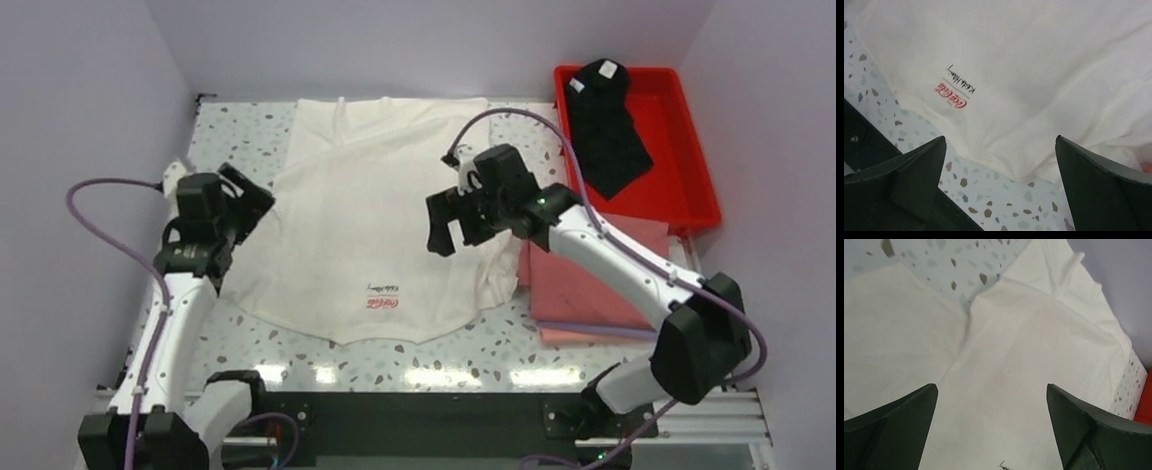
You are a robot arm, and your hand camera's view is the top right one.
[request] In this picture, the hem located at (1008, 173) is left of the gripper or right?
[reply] right
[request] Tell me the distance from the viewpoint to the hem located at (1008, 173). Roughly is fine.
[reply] approx. 0.32 m
